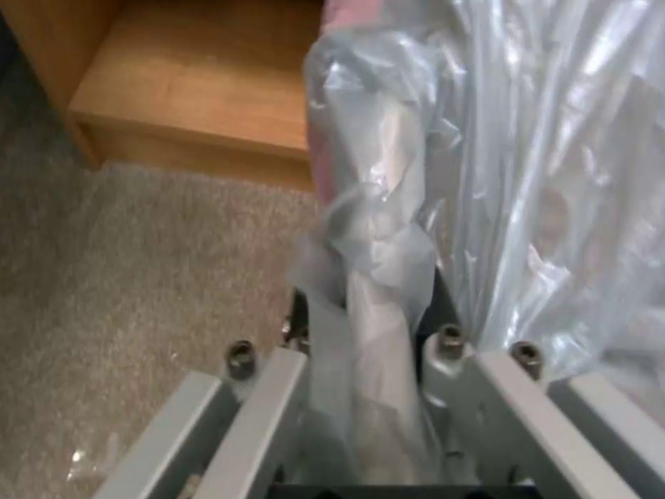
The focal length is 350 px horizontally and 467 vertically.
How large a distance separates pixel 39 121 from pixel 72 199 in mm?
96

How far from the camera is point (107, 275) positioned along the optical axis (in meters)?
0.352

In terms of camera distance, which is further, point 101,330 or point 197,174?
point 197,174

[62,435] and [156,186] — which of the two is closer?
[62,435]

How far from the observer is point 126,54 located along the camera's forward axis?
0.369 meters

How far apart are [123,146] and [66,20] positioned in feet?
0.318

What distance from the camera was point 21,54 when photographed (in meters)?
0.427

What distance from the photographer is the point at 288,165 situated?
36.8 centimetres

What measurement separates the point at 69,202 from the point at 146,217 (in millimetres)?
85

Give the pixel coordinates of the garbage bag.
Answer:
[487,172]

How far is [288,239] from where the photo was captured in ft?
1.260

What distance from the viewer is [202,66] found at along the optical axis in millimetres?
371

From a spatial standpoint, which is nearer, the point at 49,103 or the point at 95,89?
the point at 95,89

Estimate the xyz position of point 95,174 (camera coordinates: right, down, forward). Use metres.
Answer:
(-0.269, -0.064, 0.389)

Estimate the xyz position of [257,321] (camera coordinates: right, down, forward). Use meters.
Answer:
(-0.077, 0.055, 0.352)

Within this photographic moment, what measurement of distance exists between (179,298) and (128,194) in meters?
0.115

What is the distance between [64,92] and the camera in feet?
1.103

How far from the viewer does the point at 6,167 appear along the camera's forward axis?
0.379 meters
